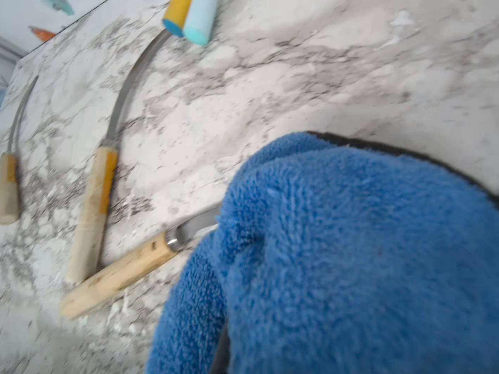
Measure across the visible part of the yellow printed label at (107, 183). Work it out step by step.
Actual size ~ 6.3 cm
Edge pixels: (103, 214), (112, 151)
Size in the image = sqrt((112 - 103)**2 + (214 - 151)**2) = 64 px
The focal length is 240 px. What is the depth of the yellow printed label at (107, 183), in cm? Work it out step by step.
Distance from the camera = focal length * actual size / size in the image = 240 * 6.3 / 64 = 23.6 cm
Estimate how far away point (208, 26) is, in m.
0.23
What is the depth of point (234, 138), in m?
0.19
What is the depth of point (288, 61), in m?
0.19
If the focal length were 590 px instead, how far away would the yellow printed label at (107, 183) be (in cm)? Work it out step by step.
Distance from the camera = focal length * actual size / size in the image = 590 * 6.3 / 64 = 58.1 cm
